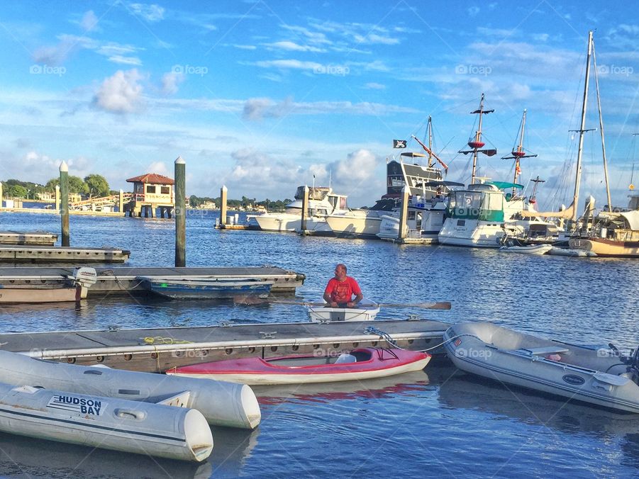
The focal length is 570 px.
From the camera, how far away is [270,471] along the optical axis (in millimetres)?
7990

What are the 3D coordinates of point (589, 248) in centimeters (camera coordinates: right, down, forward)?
(2625, 86, 5508)

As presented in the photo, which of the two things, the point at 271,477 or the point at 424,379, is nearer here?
the point at 271,477

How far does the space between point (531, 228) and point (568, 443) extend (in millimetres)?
57279

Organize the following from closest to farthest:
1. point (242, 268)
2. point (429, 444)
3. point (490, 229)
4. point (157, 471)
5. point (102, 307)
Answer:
1. point (157, 471)
2. point (429, 444)
3. point (102, 307)
4. point (242, 268)
5. point (490, 229)

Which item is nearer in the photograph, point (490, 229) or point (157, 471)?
point (157, 471)

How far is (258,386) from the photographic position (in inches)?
445

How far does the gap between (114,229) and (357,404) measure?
61684mm

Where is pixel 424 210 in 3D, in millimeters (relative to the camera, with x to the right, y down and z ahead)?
(12722, -3563, 68665)

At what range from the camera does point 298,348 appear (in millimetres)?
12577

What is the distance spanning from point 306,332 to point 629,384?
671cm

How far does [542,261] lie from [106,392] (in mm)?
45343

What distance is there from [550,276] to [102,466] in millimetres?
34436

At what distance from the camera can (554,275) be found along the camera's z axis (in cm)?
3752

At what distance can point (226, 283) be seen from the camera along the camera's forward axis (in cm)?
2127

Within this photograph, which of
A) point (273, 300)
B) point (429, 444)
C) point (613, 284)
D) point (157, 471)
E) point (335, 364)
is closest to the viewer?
point (157, 471)

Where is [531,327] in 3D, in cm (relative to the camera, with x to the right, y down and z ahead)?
(742, 307, 1984)

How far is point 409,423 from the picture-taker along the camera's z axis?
10122 mm

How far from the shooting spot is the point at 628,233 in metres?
57.7

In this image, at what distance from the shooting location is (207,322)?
59.5ft

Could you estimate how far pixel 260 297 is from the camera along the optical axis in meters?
21.4

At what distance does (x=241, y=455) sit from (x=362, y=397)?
352 centimetres

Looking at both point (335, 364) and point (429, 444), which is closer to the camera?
point (429, 444)
